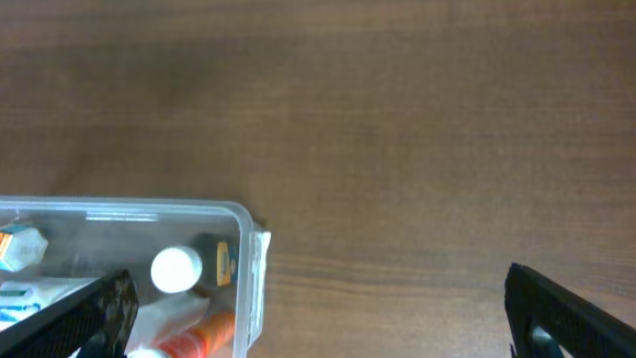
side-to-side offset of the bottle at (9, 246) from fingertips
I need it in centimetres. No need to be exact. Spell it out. left twenty-nine centimetres
